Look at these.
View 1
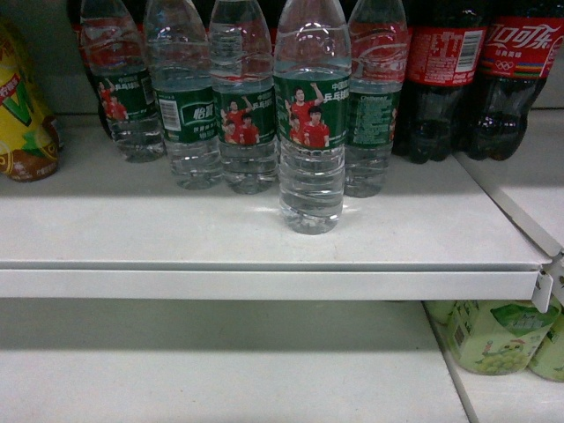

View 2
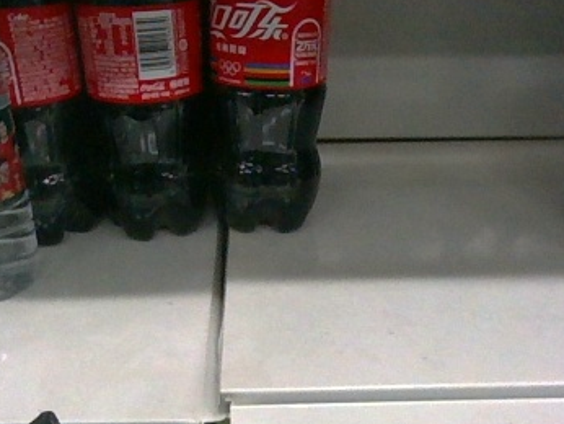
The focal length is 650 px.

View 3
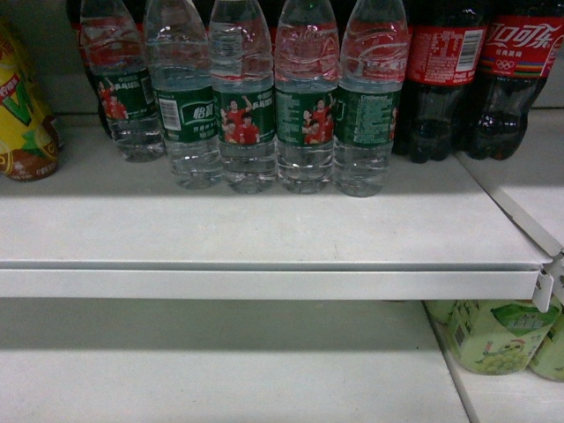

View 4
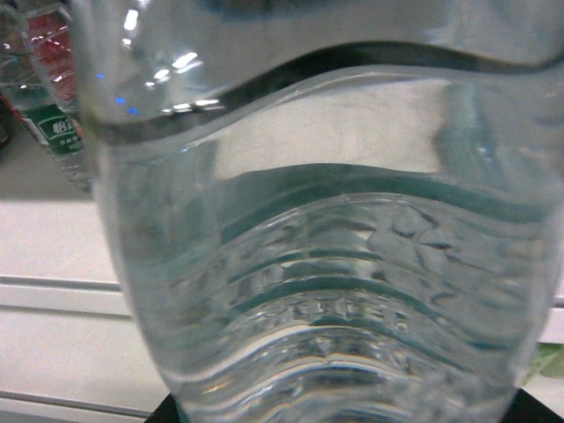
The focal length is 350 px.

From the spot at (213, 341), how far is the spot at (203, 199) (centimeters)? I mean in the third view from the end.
Roughly 13.8 centimetres

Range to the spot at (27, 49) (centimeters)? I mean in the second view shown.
Roughly 39.7 centimetres

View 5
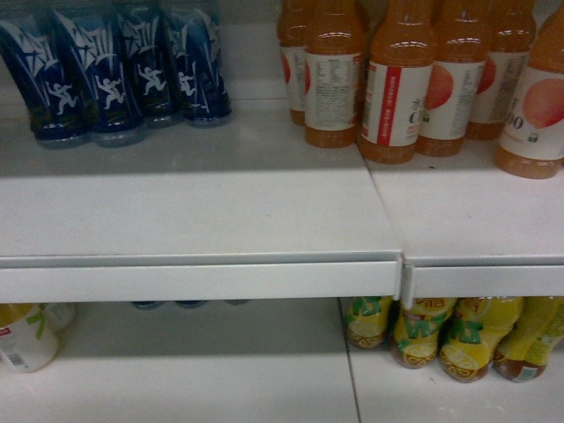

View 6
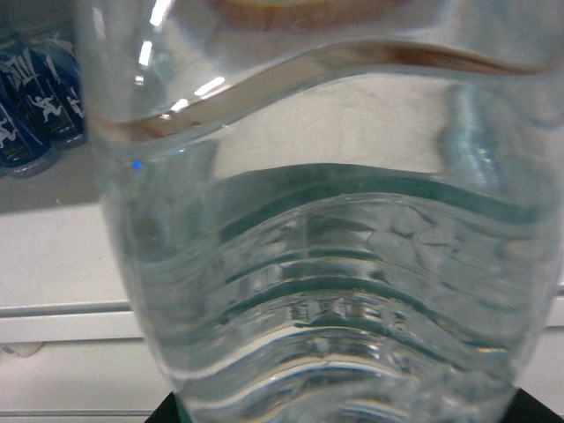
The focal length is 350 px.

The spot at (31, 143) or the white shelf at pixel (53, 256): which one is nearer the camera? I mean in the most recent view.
The white shelf at pixel (53, 256)

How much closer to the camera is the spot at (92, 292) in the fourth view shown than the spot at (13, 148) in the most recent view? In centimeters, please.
10.3 centimetres

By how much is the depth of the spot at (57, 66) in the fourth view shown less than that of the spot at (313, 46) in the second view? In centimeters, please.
12.1 centimetres

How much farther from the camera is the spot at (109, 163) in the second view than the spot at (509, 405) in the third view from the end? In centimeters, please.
37.0 centimetres

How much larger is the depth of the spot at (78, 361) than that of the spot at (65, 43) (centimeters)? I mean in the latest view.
Roughly 19.6 centimetres

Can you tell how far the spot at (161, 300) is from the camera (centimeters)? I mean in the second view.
Roughly 39.8 centimetres

